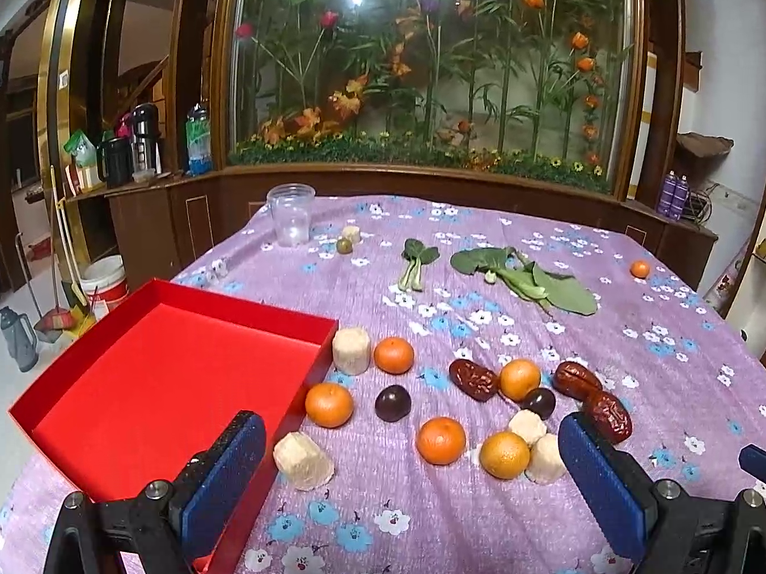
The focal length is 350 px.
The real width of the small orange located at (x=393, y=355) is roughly 34 millimeters.
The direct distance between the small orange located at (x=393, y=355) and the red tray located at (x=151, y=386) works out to 220 millimeters.
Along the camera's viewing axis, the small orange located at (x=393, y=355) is 291 millimeters out.
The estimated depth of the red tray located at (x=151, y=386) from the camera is 236 millimeters.
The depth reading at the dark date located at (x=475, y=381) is 273 millimeters.
